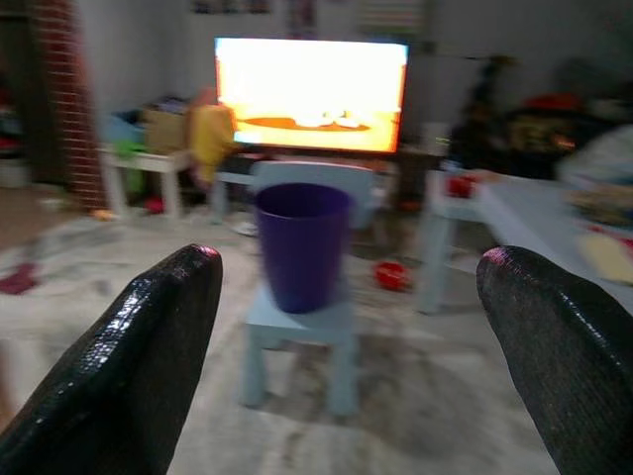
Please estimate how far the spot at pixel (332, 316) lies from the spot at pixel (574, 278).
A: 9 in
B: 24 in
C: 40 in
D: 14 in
C: 40 in
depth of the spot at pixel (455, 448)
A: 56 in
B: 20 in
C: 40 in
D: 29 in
C: 40 in
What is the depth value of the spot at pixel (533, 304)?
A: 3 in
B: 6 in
A: 3 in
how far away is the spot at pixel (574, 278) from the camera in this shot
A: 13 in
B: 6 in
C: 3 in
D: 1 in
C: 3 in
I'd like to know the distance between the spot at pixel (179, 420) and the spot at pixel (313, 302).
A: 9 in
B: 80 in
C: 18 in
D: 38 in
D: 38 in
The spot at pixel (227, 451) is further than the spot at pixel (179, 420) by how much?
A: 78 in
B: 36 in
B: 36 in
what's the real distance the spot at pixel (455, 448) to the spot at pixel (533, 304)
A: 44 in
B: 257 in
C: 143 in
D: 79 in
A: 44 in
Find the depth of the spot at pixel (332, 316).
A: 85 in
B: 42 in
B: 42 in
